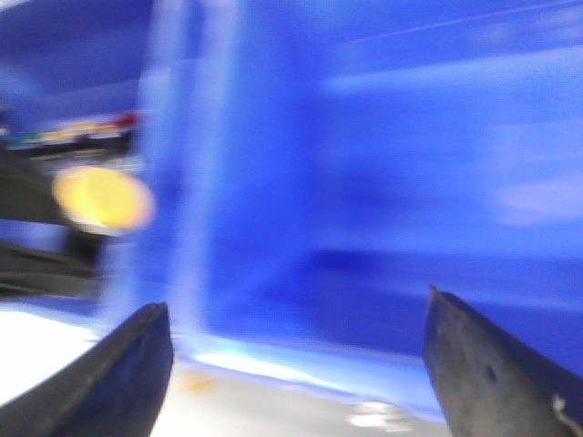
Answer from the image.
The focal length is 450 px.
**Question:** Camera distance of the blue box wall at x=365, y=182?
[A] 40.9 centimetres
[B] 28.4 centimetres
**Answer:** [A] 40.9 centimetres

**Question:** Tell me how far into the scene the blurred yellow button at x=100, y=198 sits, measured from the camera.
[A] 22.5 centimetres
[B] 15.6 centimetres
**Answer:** [A] 22.5 centimetres

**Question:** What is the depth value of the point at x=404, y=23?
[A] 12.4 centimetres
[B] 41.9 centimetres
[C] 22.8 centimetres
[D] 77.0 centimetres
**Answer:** [B] 41.9 centimetres

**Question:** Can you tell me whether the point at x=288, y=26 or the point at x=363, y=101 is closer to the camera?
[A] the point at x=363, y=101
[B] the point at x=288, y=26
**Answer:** [B] the point at x=288, y=26

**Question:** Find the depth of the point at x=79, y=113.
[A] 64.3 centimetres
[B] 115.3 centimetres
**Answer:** [A] 64.3 centimetres

